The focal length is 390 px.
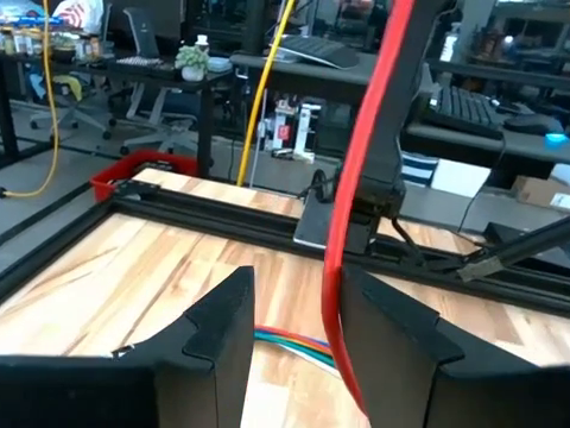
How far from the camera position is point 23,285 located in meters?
0.413

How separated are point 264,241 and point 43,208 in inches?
80.70

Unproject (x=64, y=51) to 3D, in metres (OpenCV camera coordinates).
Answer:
(-1.121, -0.826, 1.860)

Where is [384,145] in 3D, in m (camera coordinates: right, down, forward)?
(0.120, -0.083, 0.483)

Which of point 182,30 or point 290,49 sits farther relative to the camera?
point 182,30

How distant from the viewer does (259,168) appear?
3.273m

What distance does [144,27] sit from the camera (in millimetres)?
2459

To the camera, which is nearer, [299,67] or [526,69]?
[299,67]

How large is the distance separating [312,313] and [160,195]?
12.77 inches

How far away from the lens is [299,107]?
347.0 cm

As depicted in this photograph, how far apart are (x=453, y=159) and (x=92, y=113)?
11.054 feet

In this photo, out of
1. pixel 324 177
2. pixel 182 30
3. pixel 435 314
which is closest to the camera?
pixel 435 314

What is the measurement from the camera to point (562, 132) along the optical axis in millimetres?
947

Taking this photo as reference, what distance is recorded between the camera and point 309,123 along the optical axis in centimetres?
351.4

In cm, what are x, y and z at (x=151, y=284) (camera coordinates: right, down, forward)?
(-16.3, 8.6, 45.4)

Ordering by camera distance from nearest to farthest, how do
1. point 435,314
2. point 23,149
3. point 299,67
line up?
point 435,314 → point 299,67 → point 23,149

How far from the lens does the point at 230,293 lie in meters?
0.084

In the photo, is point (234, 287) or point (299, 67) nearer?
point (234, 287)

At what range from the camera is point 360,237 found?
1.769 feet

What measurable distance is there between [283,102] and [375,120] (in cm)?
308.7

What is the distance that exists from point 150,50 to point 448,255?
2448 millimetres

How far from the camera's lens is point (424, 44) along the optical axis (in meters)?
0.456
